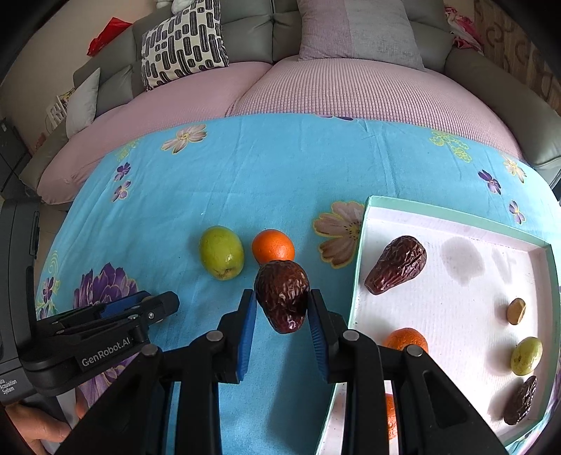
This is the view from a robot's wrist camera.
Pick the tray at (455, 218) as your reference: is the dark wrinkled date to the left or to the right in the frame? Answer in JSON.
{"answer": "left"}
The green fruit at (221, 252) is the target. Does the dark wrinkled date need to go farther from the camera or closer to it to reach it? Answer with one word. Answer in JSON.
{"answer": "farther"}
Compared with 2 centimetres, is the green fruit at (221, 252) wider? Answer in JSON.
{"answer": true}
